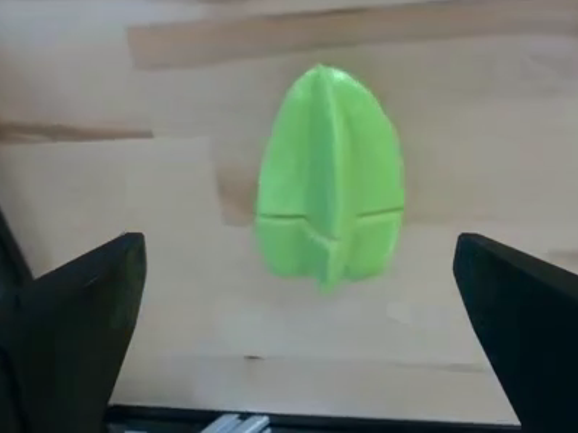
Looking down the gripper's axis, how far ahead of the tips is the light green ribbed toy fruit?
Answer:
4.1 cm
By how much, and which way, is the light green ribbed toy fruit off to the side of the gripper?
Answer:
right: 0.9 cm
